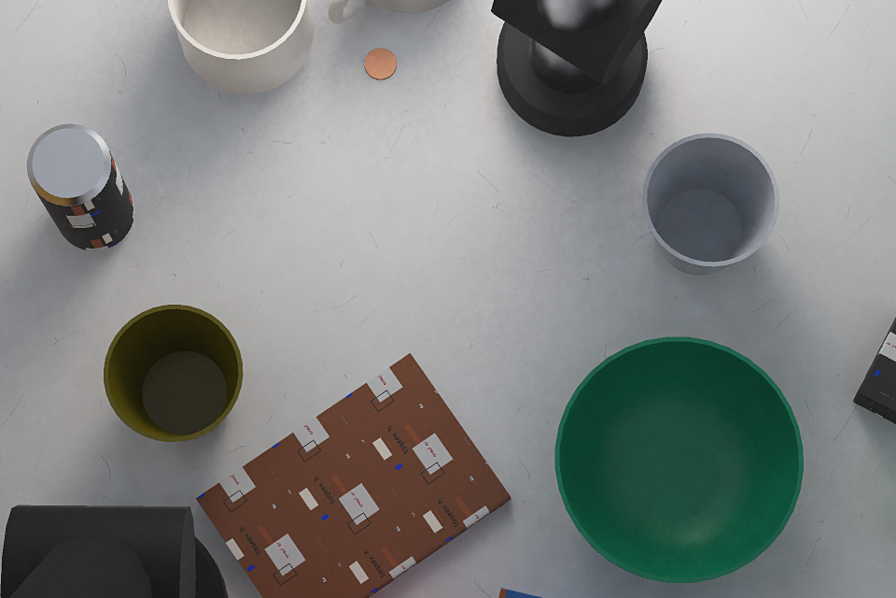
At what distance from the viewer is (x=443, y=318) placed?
1824 mm

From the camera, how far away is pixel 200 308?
1.83 meters

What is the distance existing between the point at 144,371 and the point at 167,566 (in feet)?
0.84

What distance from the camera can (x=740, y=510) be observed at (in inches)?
70.22

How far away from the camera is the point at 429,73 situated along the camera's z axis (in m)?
1.86

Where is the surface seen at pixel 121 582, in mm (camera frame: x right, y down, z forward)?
(-179, 156, 1505)

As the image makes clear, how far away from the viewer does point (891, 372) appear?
178.4 cm

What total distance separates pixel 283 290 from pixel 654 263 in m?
0.25

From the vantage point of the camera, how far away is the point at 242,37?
186.1 centimetres

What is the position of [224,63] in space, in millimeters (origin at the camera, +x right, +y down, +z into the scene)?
(-146, -154, 1788)

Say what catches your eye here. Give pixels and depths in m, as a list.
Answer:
- can (80, 187): 1.706 m
- bowl (679, 460): 1.800 m

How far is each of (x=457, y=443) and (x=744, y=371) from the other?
0.19 meters

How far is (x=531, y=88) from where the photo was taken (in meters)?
1.82

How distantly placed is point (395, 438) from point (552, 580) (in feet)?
0.45

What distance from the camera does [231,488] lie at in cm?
179.0
